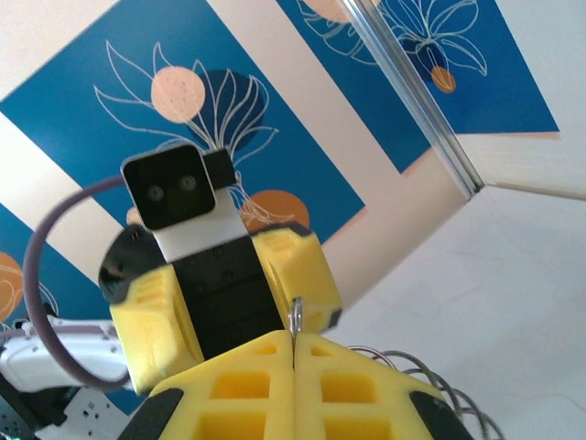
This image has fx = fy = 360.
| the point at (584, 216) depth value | 22.3 inches |
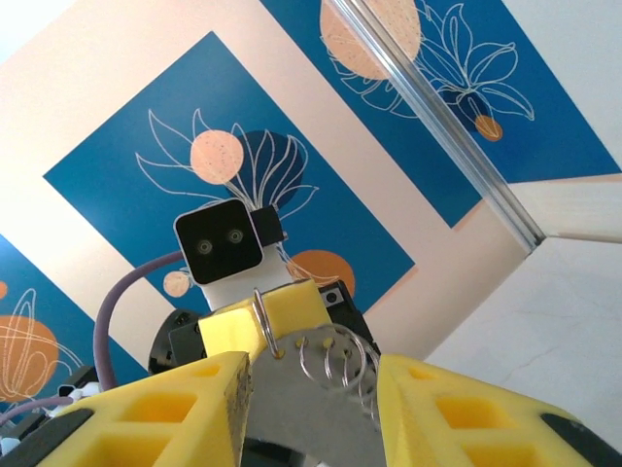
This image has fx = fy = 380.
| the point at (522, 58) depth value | 21.2 inches |
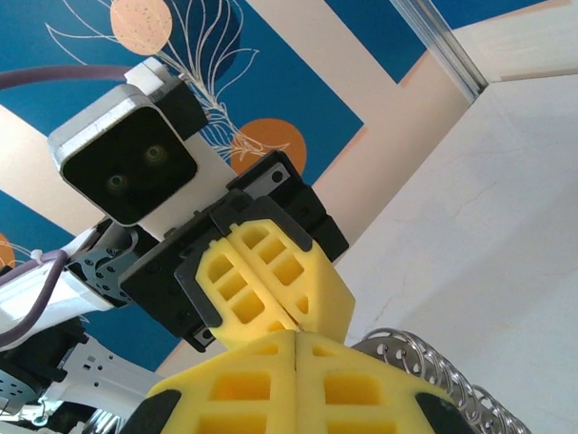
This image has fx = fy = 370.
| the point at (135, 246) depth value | 10.1 inches |
